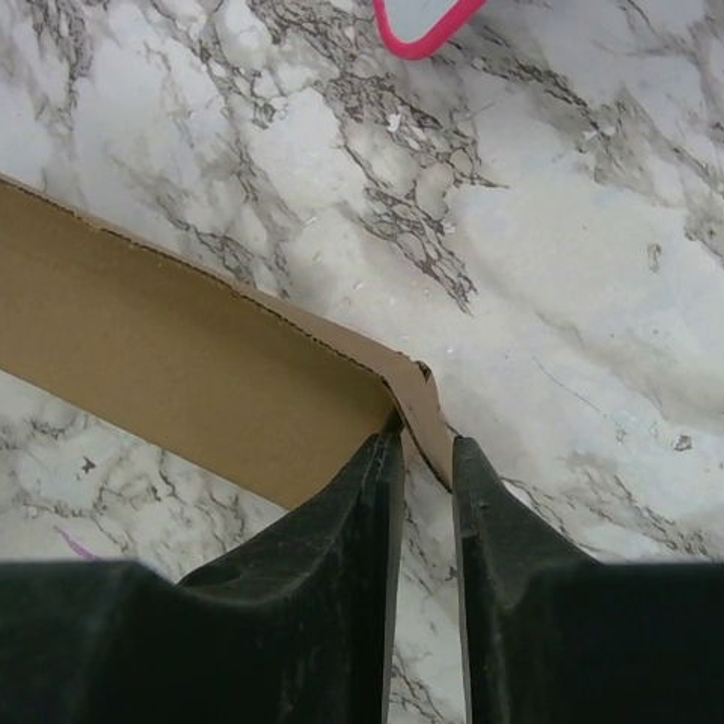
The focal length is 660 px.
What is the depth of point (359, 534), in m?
0.091
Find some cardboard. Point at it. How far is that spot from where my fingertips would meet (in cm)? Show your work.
Where the fingertips would meet: pixel (426, 449), depth ≈ 14.9 cm
Cardboard: pixel (239, 380), depth ≈ 17.6 cm
Ahead = object depth - fingertip depth = 17.6 - 14.9 = 2.7 cm
Right of the fingertips ≈ -5.1 cm
Down from the fingertips ≈ -1.5 cm
Distance = √(ahead² + right² + down²) = √(2.7² + (-5.1)² + (-1.5)²) = 6.0 cm
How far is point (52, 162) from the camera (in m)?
0.288
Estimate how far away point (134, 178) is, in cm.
28.7
